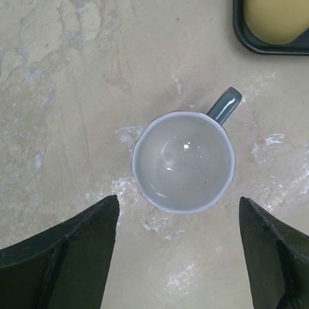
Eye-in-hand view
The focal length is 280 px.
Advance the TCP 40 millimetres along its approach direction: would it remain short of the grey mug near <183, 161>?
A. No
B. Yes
B.
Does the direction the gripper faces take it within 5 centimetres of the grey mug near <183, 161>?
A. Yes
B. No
B.
